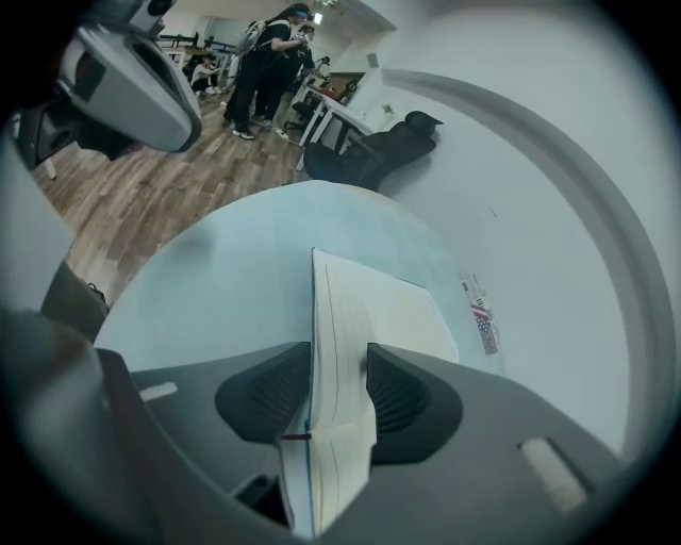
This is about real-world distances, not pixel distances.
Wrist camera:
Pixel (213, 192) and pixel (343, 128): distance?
112.4 cm.
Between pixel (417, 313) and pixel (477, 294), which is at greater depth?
Pixel (477, 294).
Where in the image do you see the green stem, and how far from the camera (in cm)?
No green stem visible.
